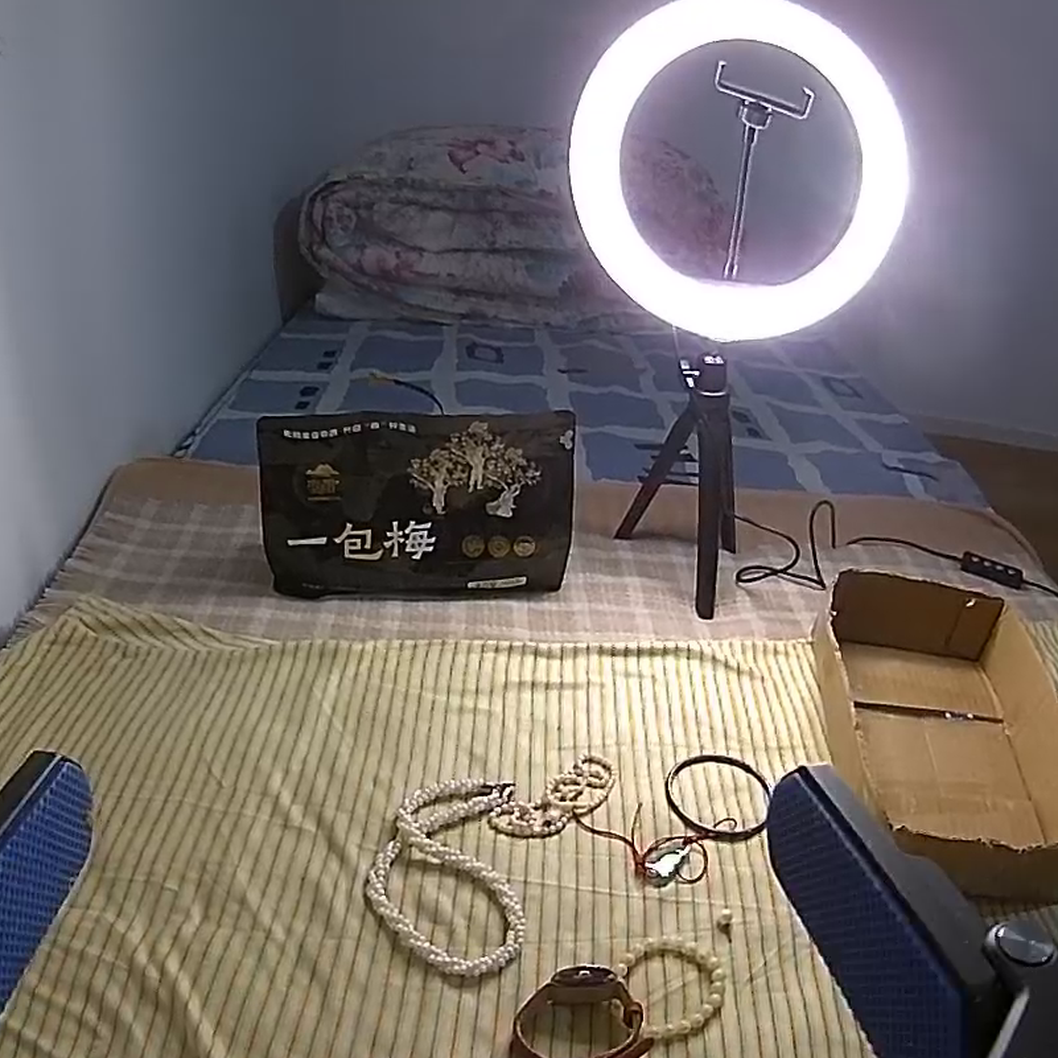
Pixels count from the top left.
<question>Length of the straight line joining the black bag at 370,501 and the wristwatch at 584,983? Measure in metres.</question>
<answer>About 0.383 metres apart.</answer>
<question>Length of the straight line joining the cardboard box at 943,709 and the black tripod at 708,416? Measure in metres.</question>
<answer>About 0.298 metres apart.</answer>
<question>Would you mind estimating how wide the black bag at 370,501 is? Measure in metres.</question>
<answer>Around 0.142 metres across.</answer>
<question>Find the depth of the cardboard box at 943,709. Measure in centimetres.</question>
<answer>It's roughly 50.9 centimetres from the lens.</answer>
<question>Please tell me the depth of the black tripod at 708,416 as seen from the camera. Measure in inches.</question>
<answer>24.3 inches from the camera.</answer>
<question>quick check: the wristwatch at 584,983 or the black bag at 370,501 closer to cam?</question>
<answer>The nearer one is the wristwatch.</answer>
